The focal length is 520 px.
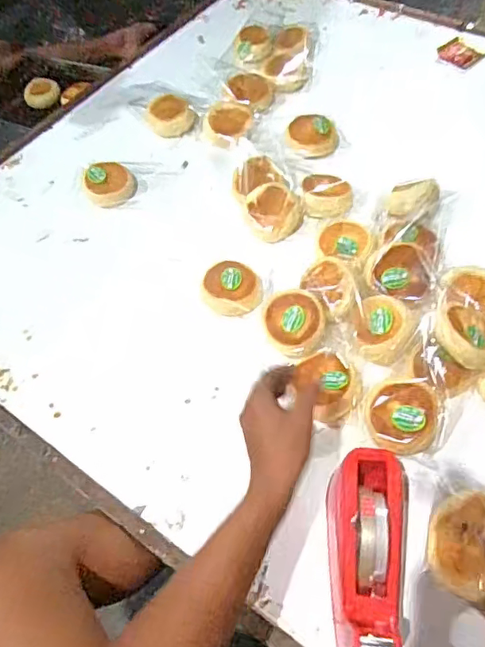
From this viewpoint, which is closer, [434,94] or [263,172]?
[263,172]

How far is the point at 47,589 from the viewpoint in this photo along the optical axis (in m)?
0.521

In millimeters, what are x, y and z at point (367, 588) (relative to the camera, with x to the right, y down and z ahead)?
(122, 258, 501)

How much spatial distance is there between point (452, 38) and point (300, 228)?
671 mm

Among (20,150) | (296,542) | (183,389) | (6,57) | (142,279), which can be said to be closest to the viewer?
(296,542)

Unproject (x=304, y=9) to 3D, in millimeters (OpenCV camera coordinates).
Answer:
(150, -753, 1239)

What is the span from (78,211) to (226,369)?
1.397ft

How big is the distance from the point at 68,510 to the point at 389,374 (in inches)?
16.81

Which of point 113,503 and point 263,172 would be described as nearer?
point 113,503

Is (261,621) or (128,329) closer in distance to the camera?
(261,621)

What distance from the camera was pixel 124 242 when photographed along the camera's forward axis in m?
0.896

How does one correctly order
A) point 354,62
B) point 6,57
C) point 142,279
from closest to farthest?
point 142,279 → point 354,62 → point 6,57

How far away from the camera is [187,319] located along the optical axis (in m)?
0.790

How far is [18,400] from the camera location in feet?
2.349

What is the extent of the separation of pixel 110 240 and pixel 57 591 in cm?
55.9

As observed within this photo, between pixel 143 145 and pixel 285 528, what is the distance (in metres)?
0.734

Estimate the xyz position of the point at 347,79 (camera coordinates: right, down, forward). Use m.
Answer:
(0.226, -0.525, 1.108)

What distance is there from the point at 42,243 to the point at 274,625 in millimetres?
678

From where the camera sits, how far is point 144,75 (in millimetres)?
1112

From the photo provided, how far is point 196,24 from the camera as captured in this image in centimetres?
126.7

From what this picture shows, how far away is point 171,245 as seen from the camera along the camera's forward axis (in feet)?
2.900

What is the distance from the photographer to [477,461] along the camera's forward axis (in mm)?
631

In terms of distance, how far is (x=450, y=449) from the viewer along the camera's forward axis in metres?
0.651
